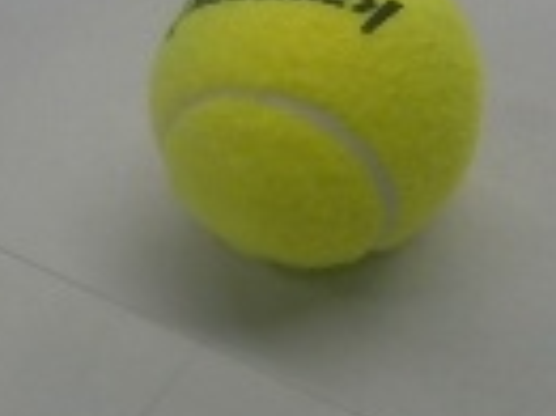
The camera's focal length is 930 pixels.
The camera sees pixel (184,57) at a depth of 0.174m.
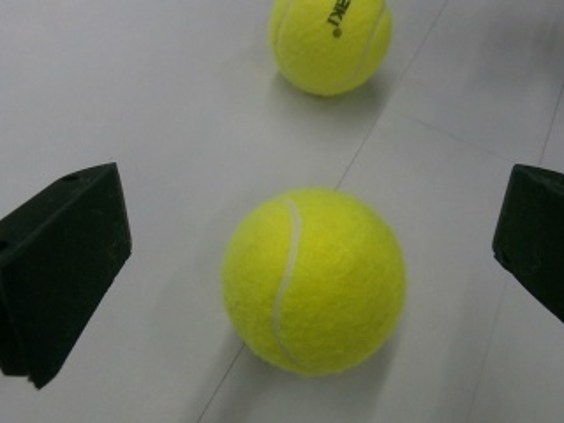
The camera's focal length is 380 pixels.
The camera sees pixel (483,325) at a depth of 0.167m.
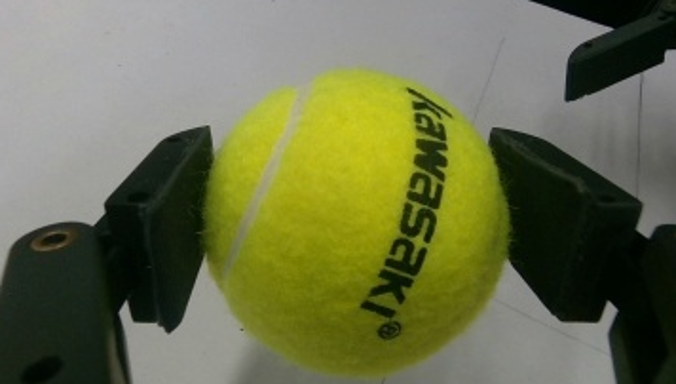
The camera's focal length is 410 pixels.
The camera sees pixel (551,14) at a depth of 0.316m.
